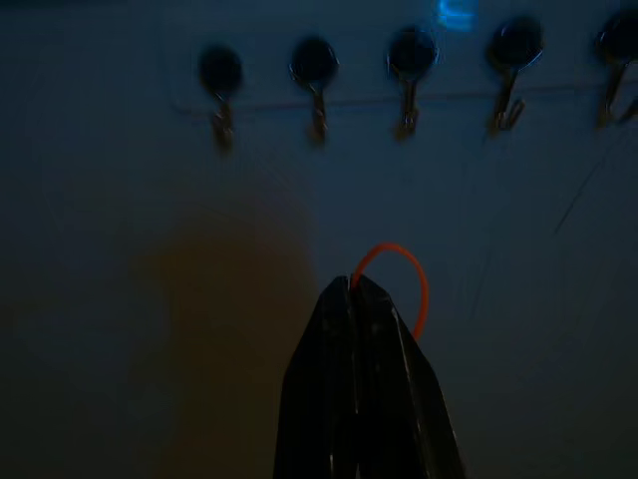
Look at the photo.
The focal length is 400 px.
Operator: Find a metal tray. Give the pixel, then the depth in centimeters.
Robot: I don't see a metal tray.
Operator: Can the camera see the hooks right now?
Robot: yes
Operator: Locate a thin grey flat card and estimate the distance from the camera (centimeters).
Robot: I'd need a view that shows the thin grey flat card, and this one doesn't.
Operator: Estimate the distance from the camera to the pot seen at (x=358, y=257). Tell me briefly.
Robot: I don't see a pot.
